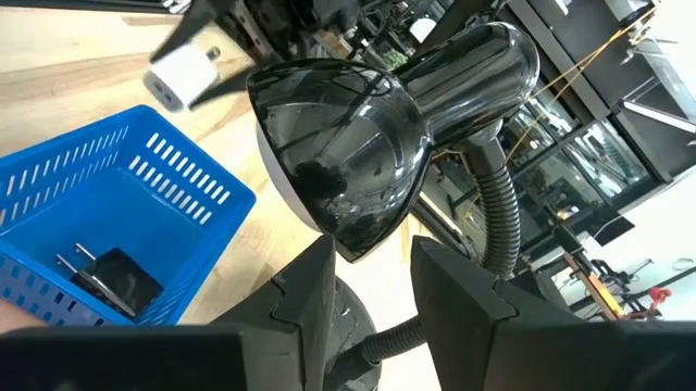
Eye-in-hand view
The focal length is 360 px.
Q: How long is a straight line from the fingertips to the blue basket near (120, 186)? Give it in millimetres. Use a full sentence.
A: The blue basket near (120, 186) is located 251 mm from the end effector's fingertips.
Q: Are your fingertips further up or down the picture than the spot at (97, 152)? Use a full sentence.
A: In the picture, the fingertips appear further down.
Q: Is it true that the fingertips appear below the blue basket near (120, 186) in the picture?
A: Yes.
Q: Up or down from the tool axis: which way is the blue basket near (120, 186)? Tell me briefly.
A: The gripper should go down.
